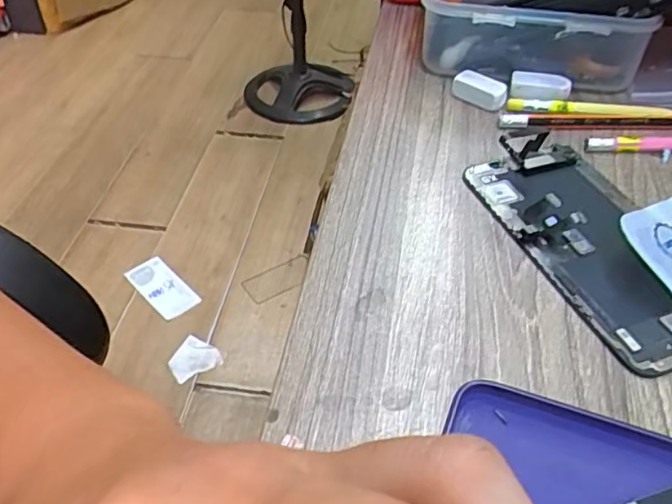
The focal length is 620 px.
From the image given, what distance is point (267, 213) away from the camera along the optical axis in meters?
1.389

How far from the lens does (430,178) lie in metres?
0.313

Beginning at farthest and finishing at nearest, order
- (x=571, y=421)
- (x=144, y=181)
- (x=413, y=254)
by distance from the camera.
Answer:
(x=144, y=181), (x=413, y=254), (x=571, y=421)

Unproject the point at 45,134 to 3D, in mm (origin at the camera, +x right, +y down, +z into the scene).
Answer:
(-789, -320, 1672)

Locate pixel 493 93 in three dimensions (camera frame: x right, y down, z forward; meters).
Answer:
(0.091, -0.091, 0.355)

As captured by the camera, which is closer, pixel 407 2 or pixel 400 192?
pixel 400 192

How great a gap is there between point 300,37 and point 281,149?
0.349m

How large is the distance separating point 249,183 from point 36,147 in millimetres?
649

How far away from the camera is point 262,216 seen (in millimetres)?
1390

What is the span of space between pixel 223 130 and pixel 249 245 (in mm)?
451

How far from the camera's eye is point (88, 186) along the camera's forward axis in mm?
1469

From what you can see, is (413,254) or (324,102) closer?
(413,254)

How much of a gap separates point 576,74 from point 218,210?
1132mm

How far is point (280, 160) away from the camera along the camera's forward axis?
152.3 cm

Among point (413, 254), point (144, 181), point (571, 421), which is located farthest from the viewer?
point (144, 181)

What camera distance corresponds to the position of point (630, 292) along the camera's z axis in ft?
0.843

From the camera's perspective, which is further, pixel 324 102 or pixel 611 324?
pixel 324 102

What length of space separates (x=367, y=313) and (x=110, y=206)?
49.43 inches

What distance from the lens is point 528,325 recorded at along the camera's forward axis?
0.249 metres

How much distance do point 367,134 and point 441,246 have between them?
93mm

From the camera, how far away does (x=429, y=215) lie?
0.294 m

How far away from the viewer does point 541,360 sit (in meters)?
0.237

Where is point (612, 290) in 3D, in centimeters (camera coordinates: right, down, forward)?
(11.7, 1.6, 26.0)
